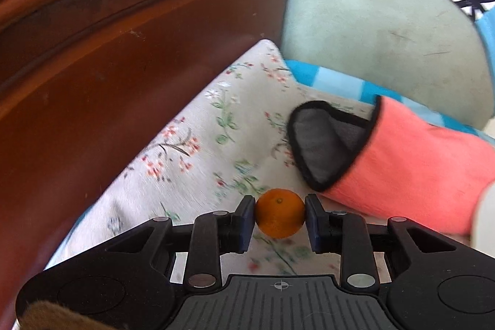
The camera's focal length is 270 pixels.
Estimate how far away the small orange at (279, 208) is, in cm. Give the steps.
Actual span: about 2.8 cm
Endpoints: (279, 188), (279, 238)
Span in the image = 238 - 188 = 50 px
Distance = focal length * actual span / span in the image = 270 * 2.8 / 50 = 15.1 cm
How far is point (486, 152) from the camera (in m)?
0.221
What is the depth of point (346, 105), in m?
0.283
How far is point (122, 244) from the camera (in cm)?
7.3
